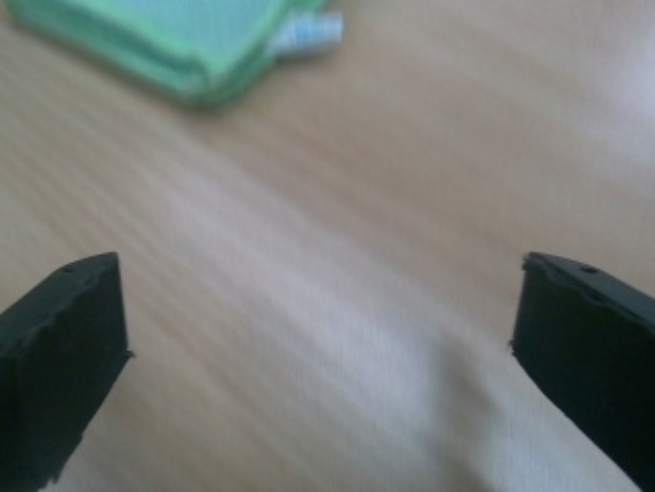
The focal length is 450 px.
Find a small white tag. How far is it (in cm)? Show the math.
Pixel: (308, 35)
Edges: (277, 34), (342, 34)
Size in pixels = 342 − 277 = 65 px
Real size ≈ 2.6 cm
Depth = focal length × real size / size in pixels = 450 × 2.6 / 65 = 18.0 cm
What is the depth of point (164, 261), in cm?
13.6
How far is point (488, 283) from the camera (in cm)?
12.7
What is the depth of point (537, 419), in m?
0.111
